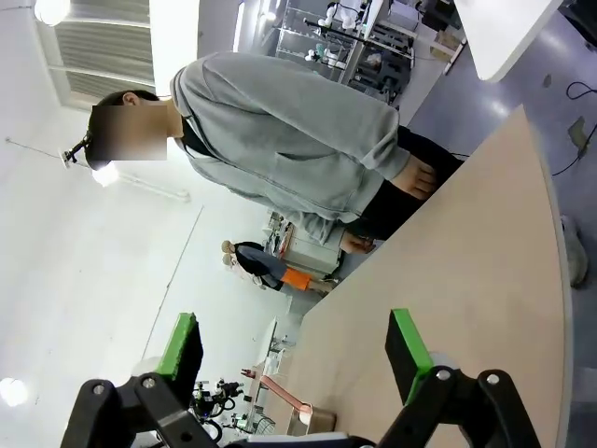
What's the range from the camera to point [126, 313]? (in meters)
I'd say 4.89 meters.
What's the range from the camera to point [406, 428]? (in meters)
I'd say 0.08 meters.
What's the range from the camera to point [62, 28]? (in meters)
I'd say 3.09 meters.
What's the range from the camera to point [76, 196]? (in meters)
I'd say 5.18 meters.
